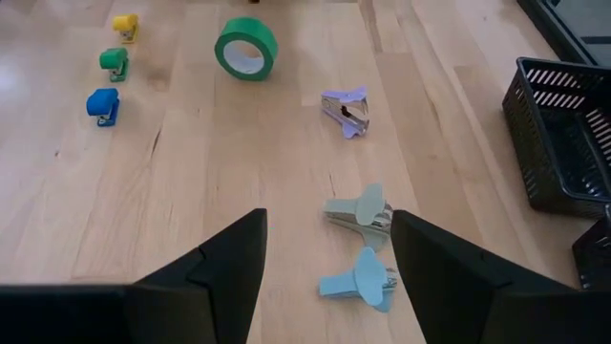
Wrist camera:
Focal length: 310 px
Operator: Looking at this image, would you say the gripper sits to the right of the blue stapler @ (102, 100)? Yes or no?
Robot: yes
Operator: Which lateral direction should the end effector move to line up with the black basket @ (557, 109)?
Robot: right
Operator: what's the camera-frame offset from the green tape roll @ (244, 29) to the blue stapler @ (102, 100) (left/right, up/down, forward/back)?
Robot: 13.4 cm left, then 7.0 cm down, then 0.6 cm back
